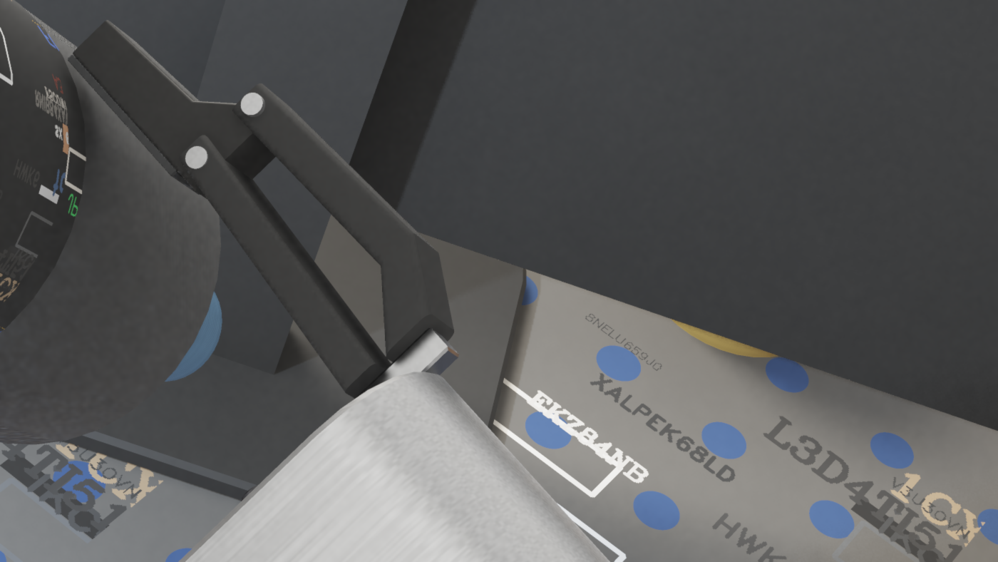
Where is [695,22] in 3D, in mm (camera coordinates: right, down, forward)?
(64, -84, 889)

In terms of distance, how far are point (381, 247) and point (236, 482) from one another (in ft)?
1.468

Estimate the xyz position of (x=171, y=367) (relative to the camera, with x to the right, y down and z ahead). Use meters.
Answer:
(-0.074, 0.020, 0.618)

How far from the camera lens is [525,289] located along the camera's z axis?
3.496 ft

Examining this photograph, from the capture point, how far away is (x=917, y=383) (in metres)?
0.980

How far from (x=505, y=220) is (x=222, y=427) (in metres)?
0.124

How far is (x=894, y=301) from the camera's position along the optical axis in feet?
3.135

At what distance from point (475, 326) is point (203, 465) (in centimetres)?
13.6

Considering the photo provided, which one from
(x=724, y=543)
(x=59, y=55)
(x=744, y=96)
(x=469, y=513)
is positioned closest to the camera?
(x=469, y=513)

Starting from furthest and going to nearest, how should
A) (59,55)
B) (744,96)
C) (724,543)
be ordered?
1. (724,543)
2. (744,96)
3. (59,55)

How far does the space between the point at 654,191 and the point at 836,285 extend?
73 mm

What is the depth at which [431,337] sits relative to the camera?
520 millimetres

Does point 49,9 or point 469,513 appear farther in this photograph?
point 49,9

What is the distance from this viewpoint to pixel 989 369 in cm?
97.0

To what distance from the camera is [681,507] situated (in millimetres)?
1023

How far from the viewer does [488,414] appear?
1012mm

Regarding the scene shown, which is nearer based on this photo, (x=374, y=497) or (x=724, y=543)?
(x=374, y=497)

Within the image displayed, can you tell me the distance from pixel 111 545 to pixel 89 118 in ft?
1.307

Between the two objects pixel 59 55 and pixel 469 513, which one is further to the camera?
pixel 59 55

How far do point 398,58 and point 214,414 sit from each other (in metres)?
0.149

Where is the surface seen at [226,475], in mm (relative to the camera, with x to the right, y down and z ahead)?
(-95, 68, 956)

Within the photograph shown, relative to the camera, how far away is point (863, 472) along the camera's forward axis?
3.489 ft

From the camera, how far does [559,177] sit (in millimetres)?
943
